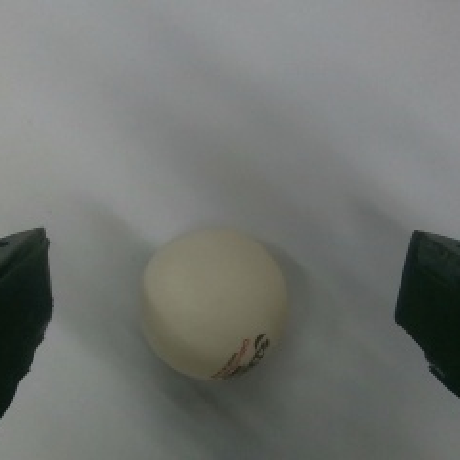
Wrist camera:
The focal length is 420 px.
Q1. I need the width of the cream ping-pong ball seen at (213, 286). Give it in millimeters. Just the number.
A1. 36

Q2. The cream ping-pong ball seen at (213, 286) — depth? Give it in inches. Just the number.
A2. 3.8

